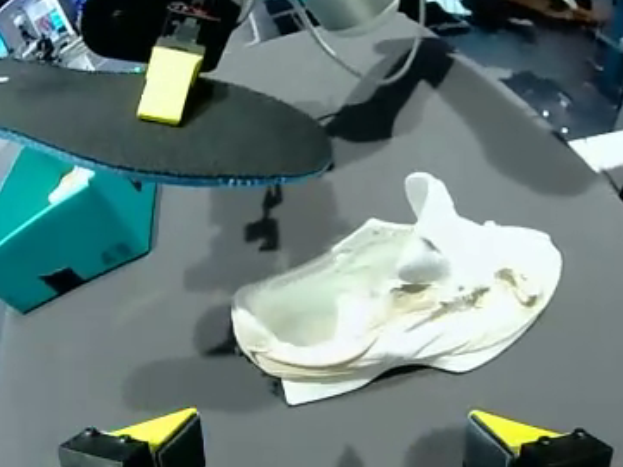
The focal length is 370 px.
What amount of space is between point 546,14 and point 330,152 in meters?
4.026

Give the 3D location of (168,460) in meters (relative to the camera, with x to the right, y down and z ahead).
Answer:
(-0.038, 0.055, 0.073)

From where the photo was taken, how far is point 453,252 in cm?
23.0

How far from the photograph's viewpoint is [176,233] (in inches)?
18.70

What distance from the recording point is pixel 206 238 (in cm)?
45.3

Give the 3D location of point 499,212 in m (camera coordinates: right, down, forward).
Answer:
(0.211, -0.029, 0.376)

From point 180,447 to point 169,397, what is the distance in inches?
11.58

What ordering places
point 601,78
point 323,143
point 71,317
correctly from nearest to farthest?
point 323,143 → point 71,317 → point 601,78

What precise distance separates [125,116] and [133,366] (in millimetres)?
318

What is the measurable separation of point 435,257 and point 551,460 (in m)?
0.160

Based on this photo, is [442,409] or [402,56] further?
[402,56]

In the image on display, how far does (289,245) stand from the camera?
0.413 m

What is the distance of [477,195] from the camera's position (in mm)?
398

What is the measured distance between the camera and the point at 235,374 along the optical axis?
331 millimetres

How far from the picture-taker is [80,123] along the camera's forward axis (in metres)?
0.132

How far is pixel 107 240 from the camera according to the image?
1.408 feet

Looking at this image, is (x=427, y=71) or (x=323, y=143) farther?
(x=427, y=71)
